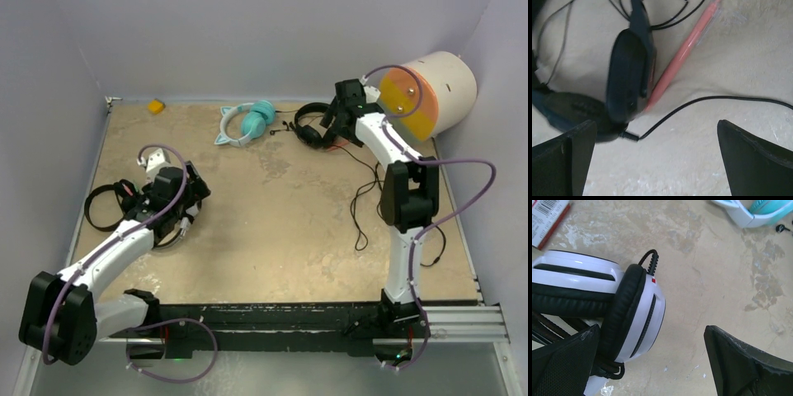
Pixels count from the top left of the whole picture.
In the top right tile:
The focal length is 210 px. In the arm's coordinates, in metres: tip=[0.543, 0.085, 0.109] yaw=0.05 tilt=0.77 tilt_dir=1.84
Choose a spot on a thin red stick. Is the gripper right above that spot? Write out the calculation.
Thin red stick: at (682, 56)
Where the gripper would land: (674, 104)
Gap right in the image ≈ 0.010 m
Gap up in the image ≈ 0.053 m
Image right, in the arm's axes = (cos(yaw), sin(yaw)) = (cos(0.05), sin(0.05)) = (0.999, 0.050)
Image up, in the arm's axes = (-sin(yaw), cos(yaw)) = (-0.050, 0.999)
Move = gap right · image right + gap up · image up = 0.010 · (0.999, 0.050) + 0.053 · (-0.050, 0.999) = (0.007, 0.053) m
Target = tip + move = (0.543, 0.085) + (0.007, 0.053) = (0.550, 0.138) m
Length of the move = √(0.007² + 0.053²) = 0.053 m
Lined up (within 0.02 m)? 0.053 ≥ 0.02, so no
